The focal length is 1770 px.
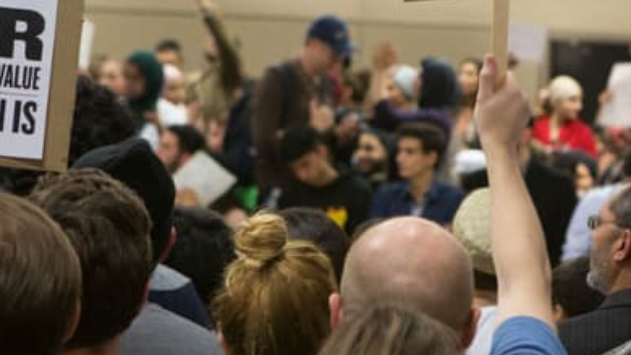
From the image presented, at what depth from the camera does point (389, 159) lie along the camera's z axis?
991 centimetres

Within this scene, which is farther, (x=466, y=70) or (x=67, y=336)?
(x=466, y=70)

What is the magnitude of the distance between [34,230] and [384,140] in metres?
7.40

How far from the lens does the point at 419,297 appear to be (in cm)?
304

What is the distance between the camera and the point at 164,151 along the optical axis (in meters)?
9.14

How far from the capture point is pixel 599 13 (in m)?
17.3

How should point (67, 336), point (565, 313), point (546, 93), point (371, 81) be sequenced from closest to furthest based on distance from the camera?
point (67, 336)
point (565, 313)
point (546, 93)
point (371, 81)

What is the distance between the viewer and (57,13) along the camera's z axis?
3838 millimetres

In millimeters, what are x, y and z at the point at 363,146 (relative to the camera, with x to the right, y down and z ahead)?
(260, -168, 9652)

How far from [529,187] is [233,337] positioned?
16.3ft

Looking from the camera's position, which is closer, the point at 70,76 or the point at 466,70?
the point at 70,76

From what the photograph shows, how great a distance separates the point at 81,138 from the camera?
4.97m

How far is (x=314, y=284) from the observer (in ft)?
10.2

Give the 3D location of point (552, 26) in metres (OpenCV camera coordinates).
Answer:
(2.33, -1.48, 17.33)

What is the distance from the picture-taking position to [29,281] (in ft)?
8.32

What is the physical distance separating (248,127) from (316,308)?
7.62 metres

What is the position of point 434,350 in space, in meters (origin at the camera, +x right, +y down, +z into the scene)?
(0.15, 0.23, 2.31)

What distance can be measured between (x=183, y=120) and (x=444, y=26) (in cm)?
589

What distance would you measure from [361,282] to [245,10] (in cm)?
1454

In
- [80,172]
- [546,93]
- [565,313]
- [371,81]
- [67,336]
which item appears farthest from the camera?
[371,81]

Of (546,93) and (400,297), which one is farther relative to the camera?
(546,93)

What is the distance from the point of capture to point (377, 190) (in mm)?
8882

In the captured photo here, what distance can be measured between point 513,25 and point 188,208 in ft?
20.2
